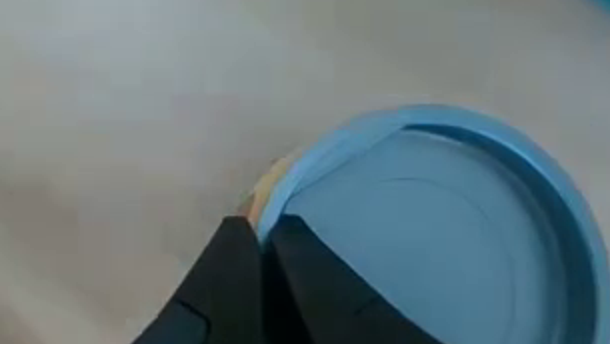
From the camera's point of view, is the can near (439, 239) more than 190 mm away? Return JSON. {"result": false}
Give me the depth of the spot at (69, 241). In mm, please. Return JSON. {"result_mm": 293}
How far away does the spot at (603, 99) sit from the point where this was shot (mm)? Return JSON. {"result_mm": 219}
How far is the spot at (591, 131) from the can near (439, 239) (mm)? Return JSON. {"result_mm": 114}
How far off is the spot at (159, 83) from whoever took this picture (mm)? Return JSON. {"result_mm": 311}
Which of the two, the spot at (81, 115) or the spot at (507, 343), is further from the camera? Return JSON. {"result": "spot at (81, 115)"}
